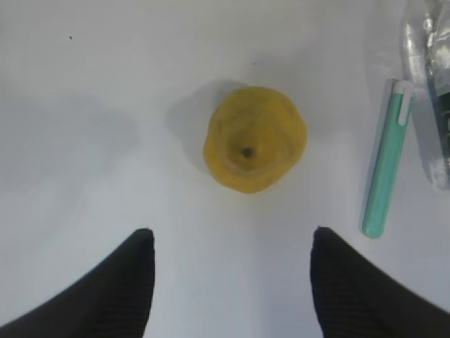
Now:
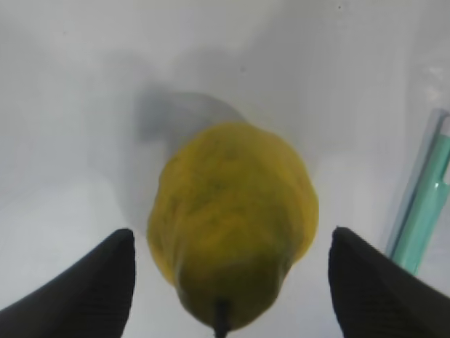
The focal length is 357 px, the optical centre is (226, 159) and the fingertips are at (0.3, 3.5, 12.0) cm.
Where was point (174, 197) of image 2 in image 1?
[218, 120]
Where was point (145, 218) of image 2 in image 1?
[201, 147]
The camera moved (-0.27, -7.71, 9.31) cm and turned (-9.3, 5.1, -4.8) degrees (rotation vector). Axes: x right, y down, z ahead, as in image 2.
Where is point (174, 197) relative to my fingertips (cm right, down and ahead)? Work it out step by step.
In image 1: (218, 120)
Lens distortion: small
Corrected for the turn = (218, 120) rotated by (9.3, -5.1, 4.8) degrees = (191, 57)
Disparity in y = 57 − 197 = -140 px
Pixels from centre = 57 − 159 = -102 px
Depth = (focal length × move down − pixels from centre × move ahead) / disparity = (357 × (-7.71) − (-102) × 9.31) / (-140) = (-2752.47 − (-949.62)) / (-140) = -1802.85 / (-140) = 12.9 cm
Right of the camera = (x − centre x) × depth / focal length = (174 − 226) × 12.9 / 357 = -1.9 cm
Down from the camera = (y − centre y) × depth / focal length = (197 − 159) × 12.9 / 357 = 1.4 cm
Offset = (right, down, depth) − fingertips = (-1.9, 1.4, 12.9) − (0.3, 3.5, 12.0) = (-2.2, -2.1, 0.9) cm
Between the fingers? no
